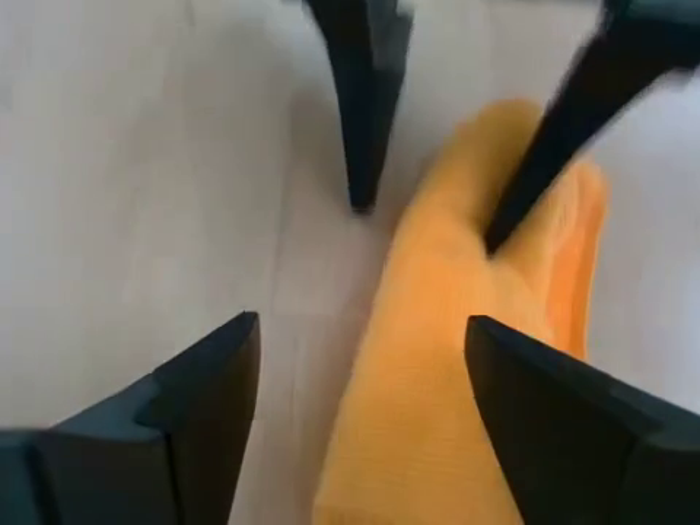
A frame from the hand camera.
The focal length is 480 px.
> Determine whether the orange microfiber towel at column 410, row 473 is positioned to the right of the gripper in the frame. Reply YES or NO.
YES
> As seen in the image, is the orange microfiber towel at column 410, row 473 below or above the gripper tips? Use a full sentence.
The orange microfiber towel at column 410, row 473 appears below the gripper tips in the image.
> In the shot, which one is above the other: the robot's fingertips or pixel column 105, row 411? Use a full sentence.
In the shot, the robot's fingertips are above pixel column 105, row 411.
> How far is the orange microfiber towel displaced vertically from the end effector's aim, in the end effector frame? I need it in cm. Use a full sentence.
Looking through the wrist camera, the vertical separation between the gripper's forward line and the orange microfiber towel is 4.6 cm down.
